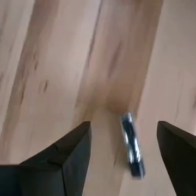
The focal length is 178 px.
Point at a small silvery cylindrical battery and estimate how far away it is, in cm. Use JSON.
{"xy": [132, 145], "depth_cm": 12.1}
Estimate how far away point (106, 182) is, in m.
0.124
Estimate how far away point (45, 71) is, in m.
0.123
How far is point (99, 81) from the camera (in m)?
0.125
